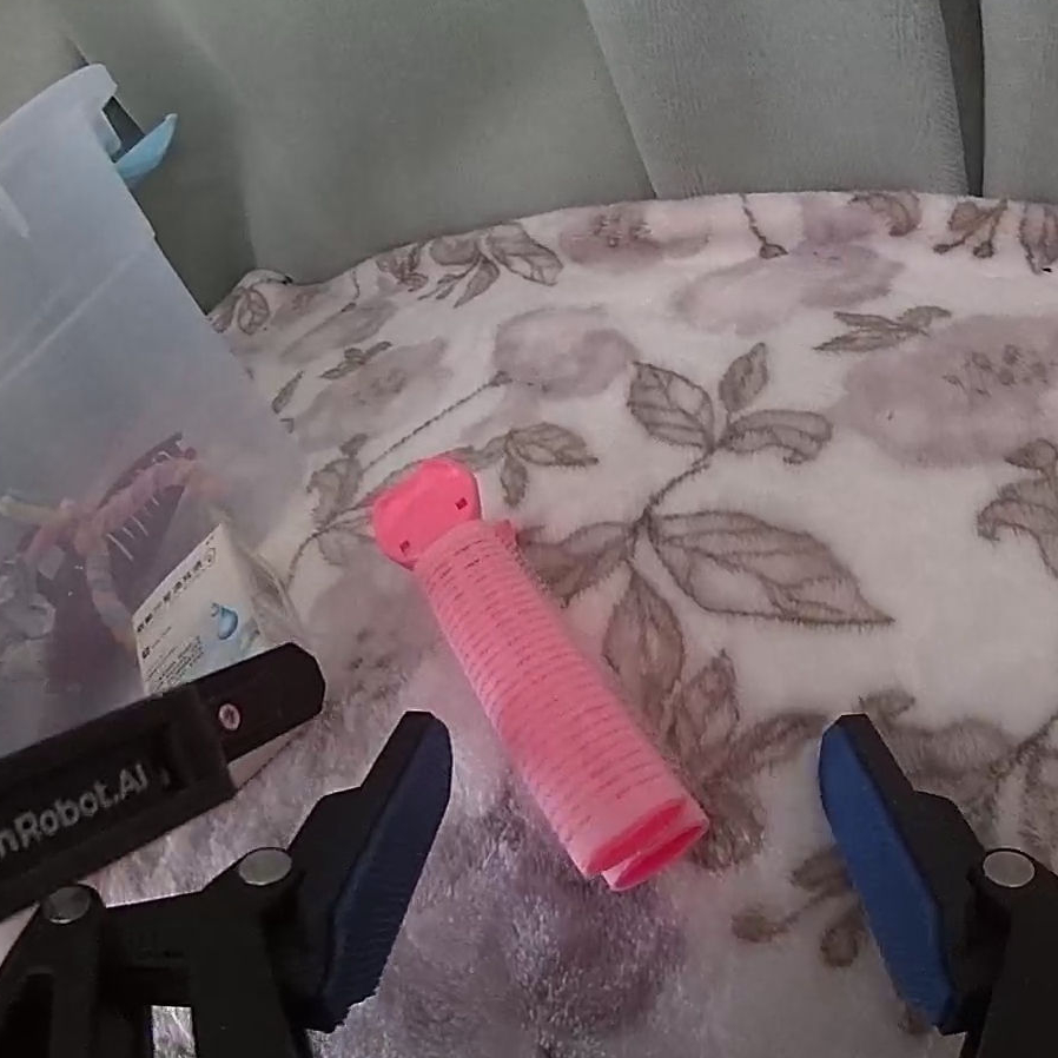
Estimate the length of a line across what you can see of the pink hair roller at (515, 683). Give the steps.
Real size ≈ 2.2 cm
Endpoints: (480, 707), (578, 642)
Size in pixels = √((578 − 480)² + (707 − 642)²) = 118 px
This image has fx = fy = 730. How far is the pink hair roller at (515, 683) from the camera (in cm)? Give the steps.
Depth = focal length × real size ÷ size in pixels = 730 × 2.2 ÷ 118 = 13.6 cm
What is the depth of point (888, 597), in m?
0.138
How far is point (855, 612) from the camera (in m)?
0.139
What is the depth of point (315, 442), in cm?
26.4
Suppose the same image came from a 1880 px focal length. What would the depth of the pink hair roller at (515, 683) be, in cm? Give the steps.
Depth = focal length × real size ÷ size in pixels = 1880 × 2.2 ÷ 118 = 35.1 cm
